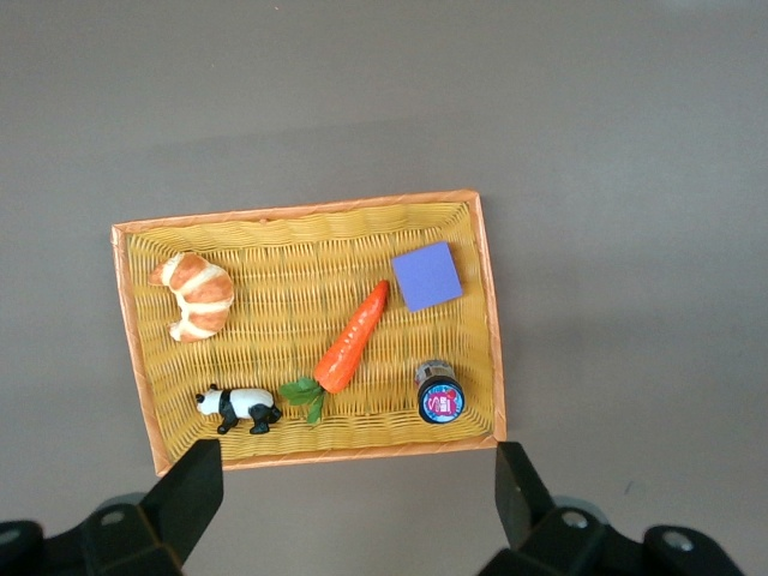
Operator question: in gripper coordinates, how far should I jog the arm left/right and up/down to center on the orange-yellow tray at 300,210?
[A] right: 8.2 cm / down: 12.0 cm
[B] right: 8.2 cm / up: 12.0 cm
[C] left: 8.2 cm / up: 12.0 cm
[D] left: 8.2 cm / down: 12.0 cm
C
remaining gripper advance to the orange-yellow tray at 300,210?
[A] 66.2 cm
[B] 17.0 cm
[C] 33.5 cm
C
